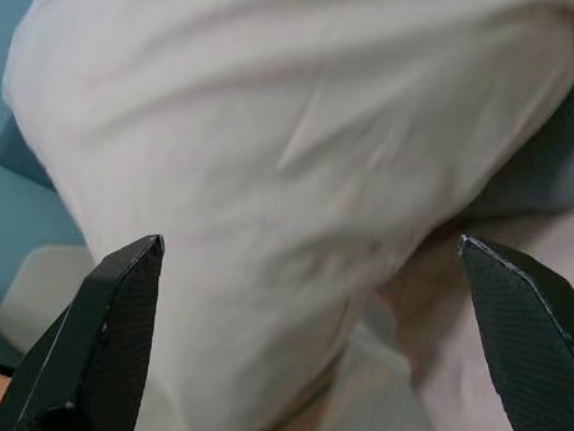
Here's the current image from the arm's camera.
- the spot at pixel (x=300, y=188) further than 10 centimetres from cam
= yes
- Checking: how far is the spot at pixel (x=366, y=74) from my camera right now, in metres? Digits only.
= 0.207
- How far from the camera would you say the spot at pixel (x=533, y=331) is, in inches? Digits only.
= 3.5
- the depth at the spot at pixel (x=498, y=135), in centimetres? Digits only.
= 23.2
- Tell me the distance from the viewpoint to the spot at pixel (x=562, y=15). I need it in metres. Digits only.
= 0.216
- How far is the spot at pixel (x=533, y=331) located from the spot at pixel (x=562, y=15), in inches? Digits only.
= 7.2
